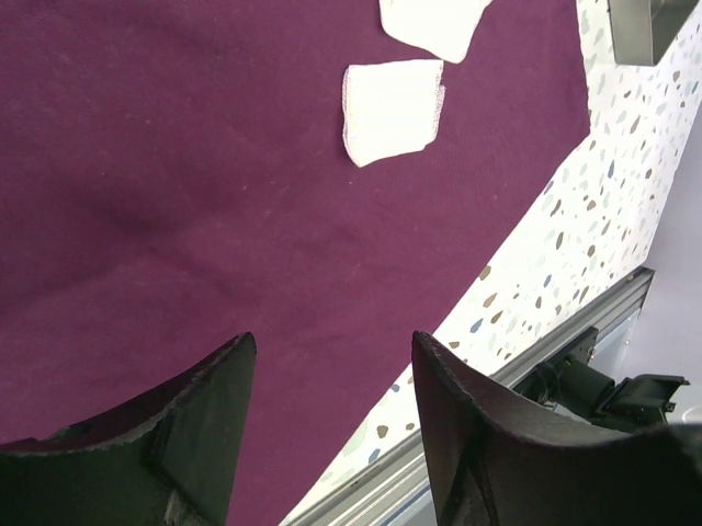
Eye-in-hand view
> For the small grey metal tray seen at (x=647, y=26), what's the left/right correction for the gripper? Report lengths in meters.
0.238 to the right
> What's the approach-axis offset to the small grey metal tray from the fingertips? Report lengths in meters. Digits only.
0.280
